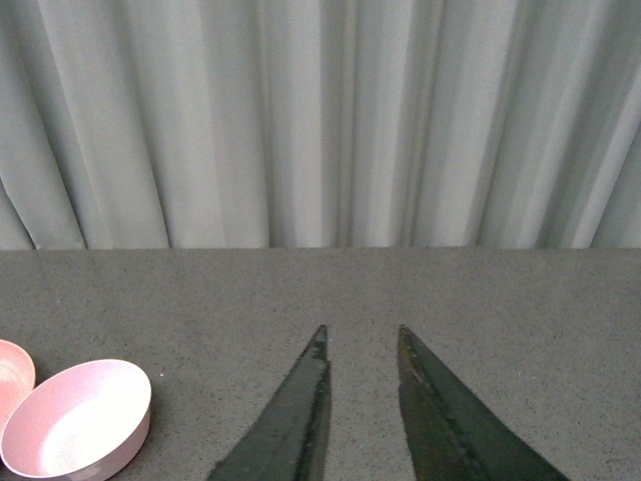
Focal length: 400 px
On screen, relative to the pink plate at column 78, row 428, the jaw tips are higher.
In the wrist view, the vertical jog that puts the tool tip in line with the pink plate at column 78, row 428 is 284 mm down.
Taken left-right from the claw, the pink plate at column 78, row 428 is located 250 mm to the left.
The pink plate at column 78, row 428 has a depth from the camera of 393 mm.
